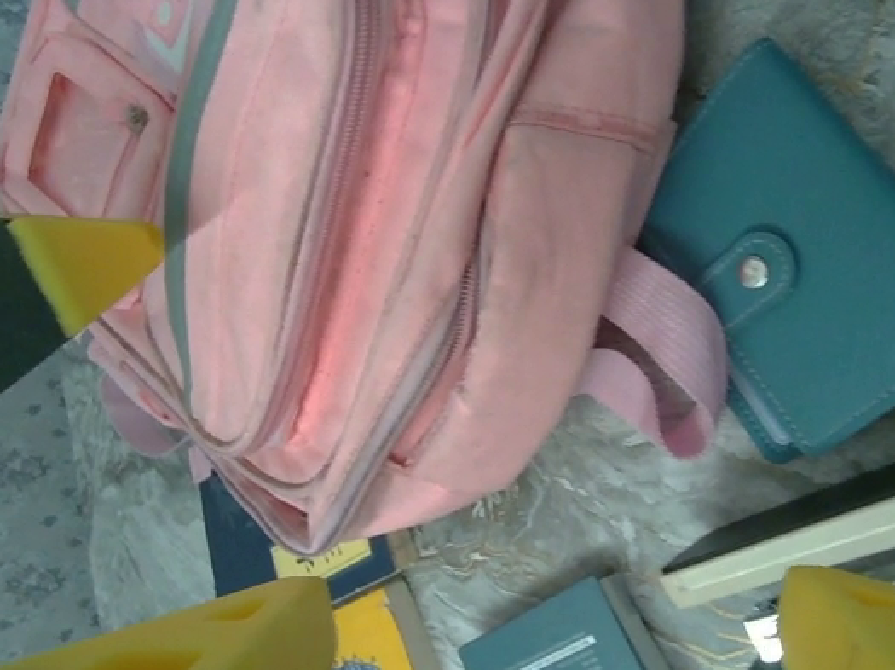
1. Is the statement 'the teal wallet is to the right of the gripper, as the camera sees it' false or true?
True
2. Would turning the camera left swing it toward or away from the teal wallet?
Away from
